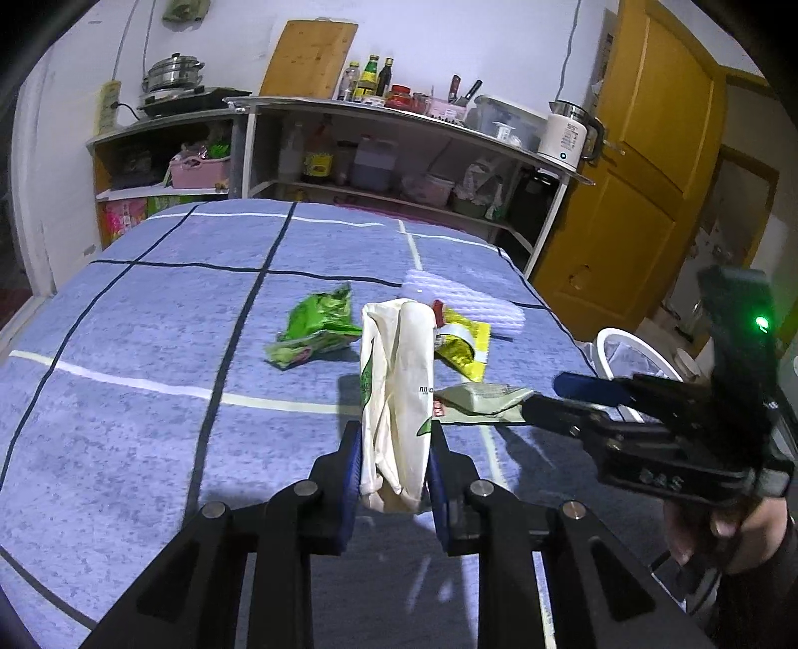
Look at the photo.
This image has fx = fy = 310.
Can you tell whether the crumpled cream paper bag is broader than 5.4 cm? (yes/no) -> no
From this vantage point, how far off is the crumpled cream paper bag? Answer in a sentence. -> From the lens, the crumpled cream paper bag is about 11.0 cm away.
Distance of the blue checked tabletop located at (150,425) from the lens? Answer in a sentence. -> The range from the camera to the blue checked tabletop is 12.9 cm.
